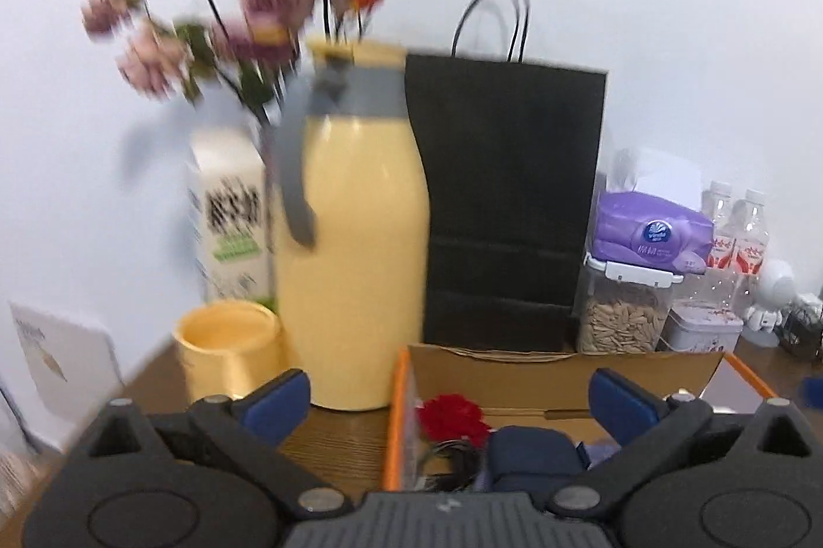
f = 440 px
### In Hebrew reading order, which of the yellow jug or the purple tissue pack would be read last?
the yellow jug

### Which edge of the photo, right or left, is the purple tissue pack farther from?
left

